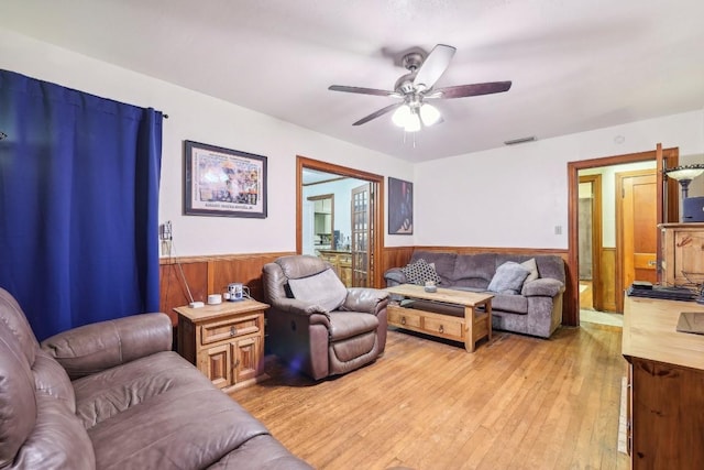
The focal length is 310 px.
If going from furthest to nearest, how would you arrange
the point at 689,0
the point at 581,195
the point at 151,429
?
the point at 581,195
the point at 689,0
the point at 151,429

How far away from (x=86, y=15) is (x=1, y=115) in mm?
770

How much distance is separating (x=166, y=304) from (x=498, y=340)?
3.33m

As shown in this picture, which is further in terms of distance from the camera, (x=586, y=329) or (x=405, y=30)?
(x=586, y=329)

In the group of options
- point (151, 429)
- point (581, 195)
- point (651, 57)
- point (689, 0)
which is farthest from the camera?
point (581, 195)

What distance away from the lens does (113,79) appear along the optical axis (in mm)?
2354

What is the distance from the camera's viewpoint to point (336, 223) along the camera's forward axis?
6.95 m

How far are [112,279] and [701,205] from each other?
4677 millimetres

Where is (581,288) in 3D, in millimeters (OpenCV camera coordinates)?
(4236, 995, 5816)

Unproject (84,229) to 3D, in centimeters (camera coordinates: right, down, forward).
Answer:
(-182, -4, 214)

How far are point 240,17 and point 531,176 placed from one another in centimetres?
402

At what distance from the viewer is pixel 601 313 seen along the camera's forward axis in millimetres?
4727

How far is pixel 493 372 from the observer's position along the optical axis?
270cm

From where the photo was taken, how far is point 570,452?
67.7 inches

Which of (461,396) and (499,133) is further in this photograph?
(499,133)

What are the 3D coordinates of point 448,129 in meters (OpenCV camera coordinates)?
(1.15, -1.26, 3.75)

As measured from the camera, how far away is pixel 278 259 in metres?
3.04

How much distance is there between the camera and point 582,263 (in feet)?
21.5

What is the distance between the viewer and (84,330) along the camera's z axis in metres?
1.77

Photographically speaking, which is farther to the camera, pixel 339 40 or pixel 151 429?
pixel 339 40

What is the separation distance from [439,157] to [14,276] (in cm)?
499

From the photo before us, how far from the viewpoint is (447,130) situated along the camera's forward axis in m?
3.79

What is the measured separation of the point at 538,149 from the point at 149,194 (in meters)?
4.54
